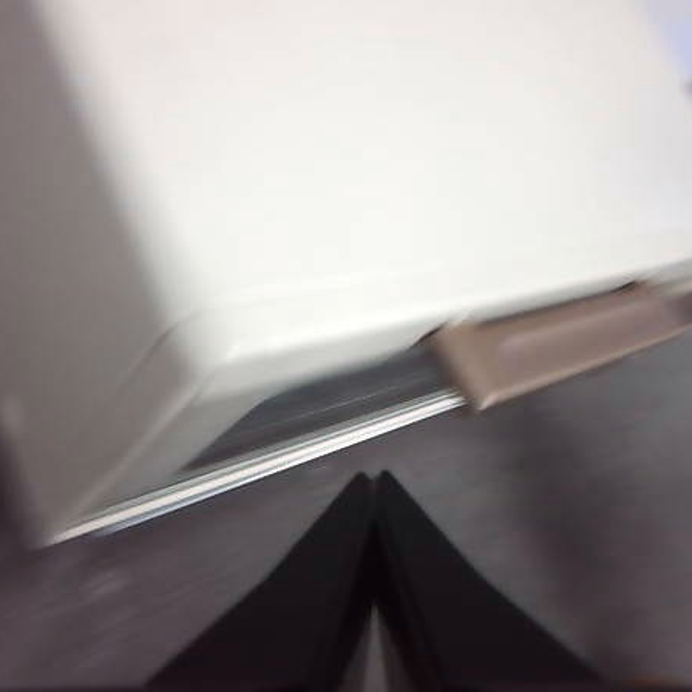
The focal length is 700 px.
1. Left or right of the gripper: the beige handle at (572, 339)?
Right
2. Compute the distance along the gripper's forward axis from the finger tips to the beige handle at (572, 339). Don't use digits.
One hundred eleven millimetres
